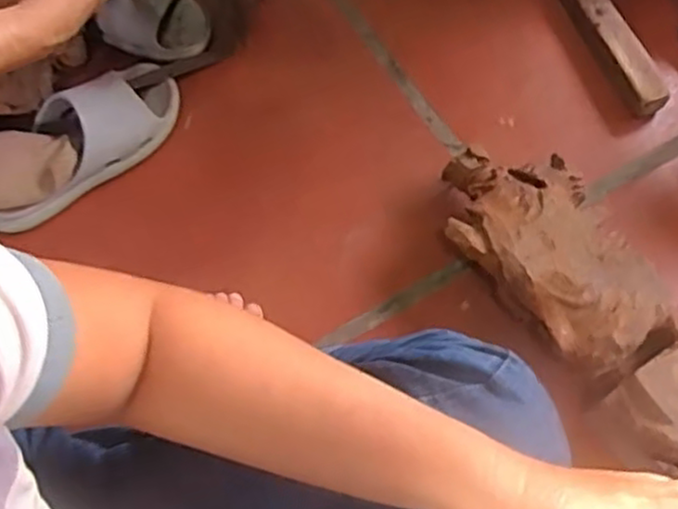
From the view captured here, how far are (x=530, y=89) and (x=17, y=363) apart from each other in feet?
2.292

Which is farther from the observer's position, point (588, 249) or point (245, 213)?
point (245, 213)

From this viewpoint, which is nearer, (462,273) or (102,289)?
(102,289)

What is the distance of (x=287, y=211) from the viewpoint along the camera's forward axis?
81.0cm

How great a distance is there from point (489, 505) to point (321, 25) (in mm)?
706

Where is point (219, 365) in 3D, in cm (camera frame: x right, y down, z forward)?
(-5.9, 5.4, 35.7)

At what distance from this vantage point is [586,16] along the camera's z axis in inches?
34.00

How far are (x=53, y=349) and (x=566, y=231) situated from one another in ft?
1.709

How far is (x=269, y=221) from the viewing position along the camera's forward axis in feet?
2.643

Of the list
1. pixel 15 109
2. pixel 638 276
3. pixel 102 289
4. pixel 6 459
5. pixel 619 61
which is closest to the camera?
pixel 6 459

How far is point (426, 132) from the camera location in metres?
0.845

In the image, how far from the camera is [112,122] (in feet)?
2.555

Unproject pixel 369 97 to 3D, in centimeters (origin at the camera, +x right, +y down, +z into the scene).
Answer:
(3.6, -18.6, 86.6)

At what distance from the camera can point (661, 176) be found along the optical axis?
0.831 m

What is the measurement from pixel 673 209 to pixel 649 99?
0.127 m

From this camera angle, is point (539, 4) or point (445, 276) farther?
point (539, 4)

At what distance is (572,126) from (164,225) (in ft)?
1.558

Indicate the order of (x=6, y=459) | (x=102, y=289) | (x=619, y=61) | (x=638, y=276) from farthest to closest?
(x=619, y=61), (x=638, y=276), (x=102, y=289), (x=6, y=459)

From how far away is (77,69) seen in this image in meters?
0.825

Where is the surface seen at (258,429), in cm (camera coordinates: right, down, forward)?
(-4.0, 8.6, 35.9)

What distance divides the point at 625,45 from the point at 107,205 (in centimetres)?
62.3

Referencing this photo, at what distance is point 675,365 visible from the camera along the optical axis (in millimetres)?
634

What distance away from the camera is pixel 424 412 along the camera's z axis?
1.151 ft
